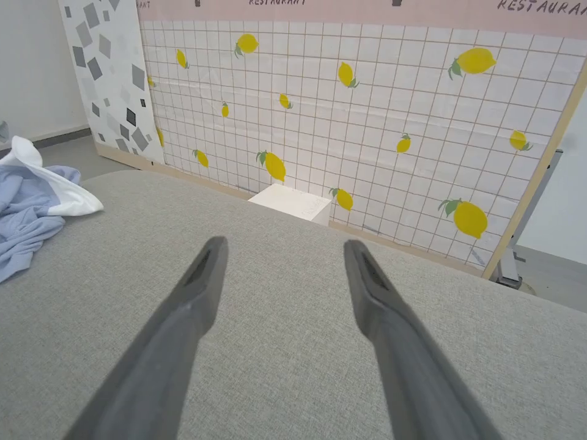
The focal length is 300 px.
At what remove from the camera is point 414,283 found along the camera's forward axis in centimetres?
33.6

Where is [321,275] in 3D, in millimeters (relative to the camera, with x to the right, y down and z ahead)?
(30, 60, 330)

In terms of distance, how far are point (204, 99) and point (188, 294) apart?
3.595 ft

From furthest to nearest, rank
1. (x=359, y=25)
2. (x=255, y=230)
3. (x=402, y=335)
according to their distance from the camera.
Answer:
(x=359, y=25), (x=255, y=230), (x=402, y=335)

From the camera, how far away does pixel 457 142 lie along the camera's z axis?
0.738 metres

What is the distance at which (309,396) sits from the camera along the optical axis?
0.215 meters

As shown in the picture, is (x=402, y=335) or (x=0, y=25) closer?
(x=402, y=335)

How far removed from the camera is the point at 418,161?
0.799 meters

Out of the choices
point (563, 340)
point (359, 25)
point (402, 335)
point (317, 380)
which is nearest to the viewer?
point (402, 335)

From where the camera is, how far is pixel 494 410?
0.713ft

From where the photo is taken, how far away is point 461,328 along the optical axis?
28.5 centimetres

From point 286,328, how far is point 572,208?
3.184ft

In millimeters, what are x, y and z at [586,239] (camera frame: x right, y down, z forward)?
(819, 56, 859)

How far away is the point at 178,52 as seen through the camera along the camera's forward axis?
3.282 feet

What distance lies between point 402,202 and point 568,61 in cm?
44.6

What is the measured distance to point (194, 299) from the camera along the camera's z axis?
0.080 m

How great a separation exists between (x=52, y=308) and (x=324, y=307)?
10.05 inches

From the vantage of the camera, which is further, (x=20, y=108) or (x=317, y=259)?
(x=20, y=108)

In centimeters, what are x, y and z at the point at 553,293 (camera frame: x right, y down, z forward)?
(75.9, 21.5, 89.9)

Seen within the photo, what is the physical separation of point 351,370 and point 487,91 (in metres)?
0.695

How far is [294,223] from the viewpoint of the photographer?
43.9 centimetres

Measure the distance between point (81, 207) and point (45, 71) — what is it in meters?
1.845

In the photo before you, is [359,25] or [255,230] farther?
[359,25]
